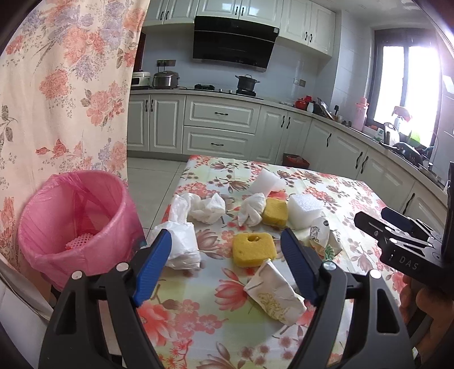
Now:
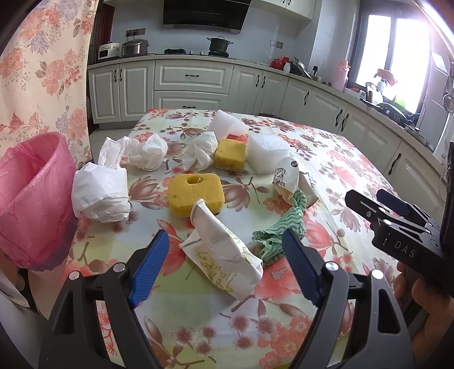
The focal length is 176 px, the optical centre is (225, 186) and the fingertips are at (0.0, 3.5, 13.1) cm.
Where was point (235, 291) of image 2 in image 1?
[287, 320]
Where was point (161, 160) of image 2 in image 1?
[220, 216]
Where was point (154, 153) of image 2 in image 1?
[216, 211]
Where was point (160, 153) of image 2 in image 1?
[221, 212]
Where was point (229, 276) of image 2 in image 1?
[285, 310]
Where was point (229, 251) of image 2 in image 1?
[286, 293]
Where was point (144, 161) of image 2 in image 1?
[205, 216]
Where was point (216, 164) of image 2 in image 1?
[264, 221]
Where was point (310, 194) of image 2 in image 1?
[337, 247]
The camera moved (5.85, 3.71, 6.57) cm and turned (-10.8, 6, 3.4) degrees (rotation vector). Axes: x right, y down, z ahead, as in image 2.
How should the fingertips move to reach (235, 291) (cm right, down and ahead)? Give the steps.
Same point in image 1: (287, 320)
Lens distortion: too large to triangulate
Depth: about 13.1 cm
Right of the camera: about 0.8 cm
Down from the camera: about 9.0 cm
Offset = (right, down, depth) - fingertips = (0.8, 9.0, 13.1) - (0.0, 3.5, 13.1) = (0.8, 5.5, 0.0) cm
Between the fingers? no
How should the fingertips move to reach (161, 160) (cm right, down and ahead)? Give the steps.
Same point in image 1: (220, 216)
Lens distortion: too large to triangulate
Depth: about 25.6 cm
Right of the camera: about -10.0 cm
Down from the camera: about -4.1 cm
Offset = (right, down, depth) - fingertips = (-10.0, -4.1, 25.6) - (0.0, 3.5, 13.1) = (-10.0, -7.6, 12.5) cm
Between the fingers? no
